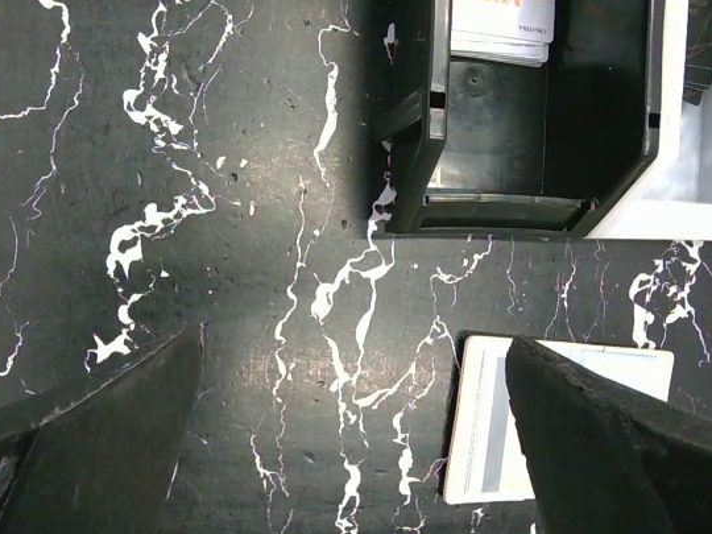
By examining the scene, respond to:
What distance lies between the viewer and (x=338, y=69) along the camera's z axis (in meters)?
0.283

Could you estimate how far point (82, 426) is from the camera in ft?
0.283

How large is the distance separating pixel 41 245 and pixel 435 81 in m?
0.202

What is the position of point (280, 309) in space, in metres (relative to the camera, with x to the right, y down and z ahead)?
(-0.041, 0.023, 0.283)

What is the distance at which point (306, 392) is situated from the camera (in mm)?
290

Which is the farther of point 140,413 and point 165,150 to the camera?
point 165,150

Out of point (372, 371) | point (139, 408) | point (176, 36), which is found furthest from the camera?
point (372, 371)

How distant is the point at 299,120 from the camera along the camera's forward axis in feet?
0.916

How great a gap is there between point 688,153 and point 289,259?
10.87 inches

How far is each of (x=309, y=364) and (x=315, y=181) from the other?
10.2 cm

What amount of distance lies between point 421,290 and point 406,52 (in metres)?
0.130

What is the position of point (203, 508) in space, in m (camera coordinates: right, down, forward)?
(-0.084, 0.132, 0.279)

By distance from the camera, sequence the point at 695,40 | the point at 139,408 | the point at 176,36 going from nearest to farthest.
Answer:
the point at 139,408 < the point at 176,36 < the point at 695,40

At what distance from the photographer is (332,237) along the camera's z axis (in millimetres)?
288

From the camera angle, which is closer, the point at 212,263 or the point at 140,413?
the point at 140,413

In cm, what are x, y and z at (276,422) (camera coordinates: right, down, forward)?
(-4.4, 8.7, 28.7)

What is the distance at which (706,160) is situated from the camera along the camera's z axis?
0.342 metres

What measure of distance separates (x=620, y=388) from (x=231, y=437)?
228 mm

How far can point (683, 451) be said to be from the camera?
0.221 feet

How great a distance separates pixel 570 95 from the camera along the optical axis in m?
0.294

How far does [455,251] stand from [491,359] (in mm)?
69

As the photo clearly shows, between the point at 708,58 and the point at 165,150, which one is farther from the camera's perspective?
the point at 708,58

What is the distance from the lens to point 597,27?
0.273 m
